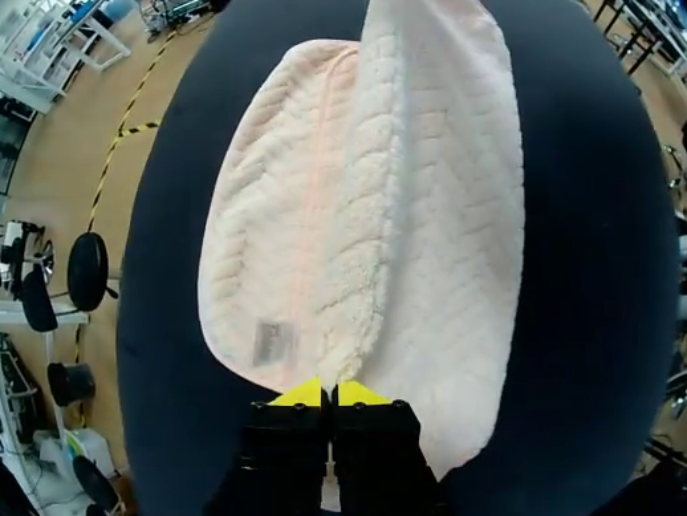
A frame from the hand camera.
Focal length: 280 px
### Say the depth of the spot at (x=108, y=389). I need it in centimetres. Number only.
91.8

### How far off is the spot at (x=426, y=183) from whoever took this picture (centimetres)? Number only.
16.9

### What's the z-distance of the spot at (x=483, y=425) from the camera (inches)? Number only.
6.5

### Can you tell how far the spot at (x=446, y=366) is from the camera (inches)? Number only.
6.3

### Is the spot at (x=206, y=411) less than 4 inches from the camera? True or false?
False.

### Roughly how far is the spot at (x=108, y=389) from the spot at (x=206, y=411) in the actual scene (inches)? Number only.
54.2

